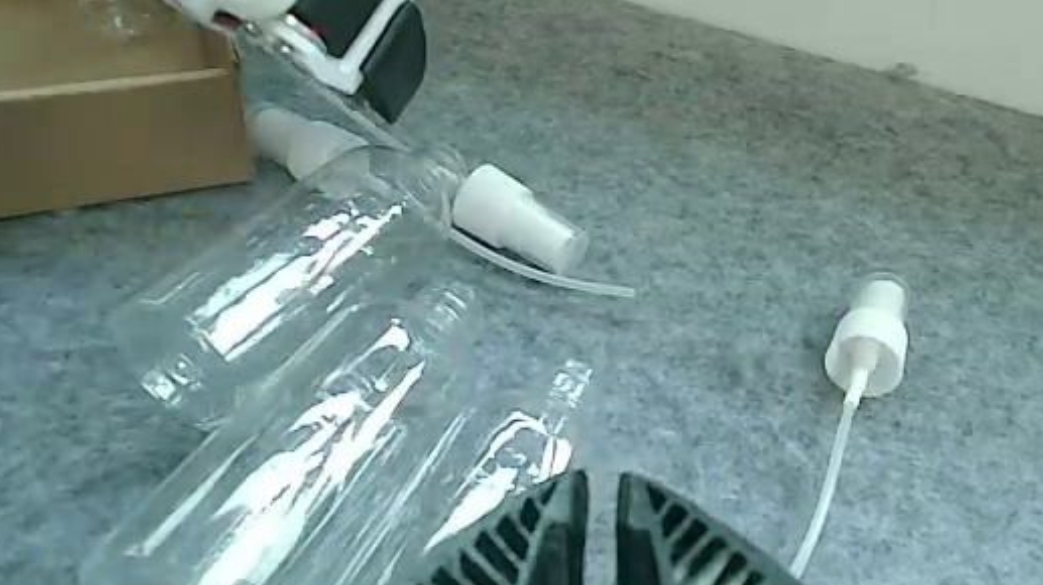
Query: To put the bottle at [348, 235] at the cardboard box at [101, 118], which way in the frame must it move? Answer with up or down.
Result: Up
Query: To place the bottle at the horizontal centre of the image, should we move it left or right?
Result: Right
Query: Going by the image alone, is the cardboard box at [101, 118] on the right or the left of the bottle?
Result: Left
